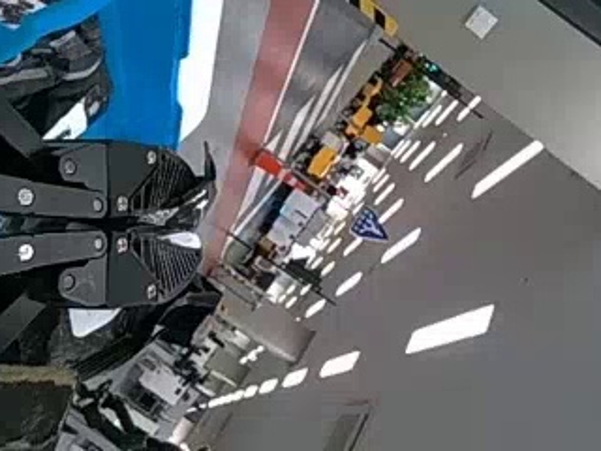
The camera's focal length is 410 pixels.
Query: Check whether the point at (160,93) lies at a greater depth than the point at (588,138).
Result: No.
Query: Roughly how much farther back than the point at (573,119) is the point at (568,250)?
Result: 0.65 metres.
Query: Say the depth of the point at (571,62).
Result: 1.95 metres.
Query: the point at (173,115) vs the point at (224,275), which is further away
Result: The point at (224,275).
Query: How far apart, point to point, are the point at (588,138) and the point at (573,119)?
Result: 0.14 metres.
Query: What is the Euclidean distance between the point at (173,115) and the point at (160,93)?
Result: 0.04 metres.
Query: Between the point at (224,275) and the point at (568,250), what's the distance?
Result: 5.65 metres.
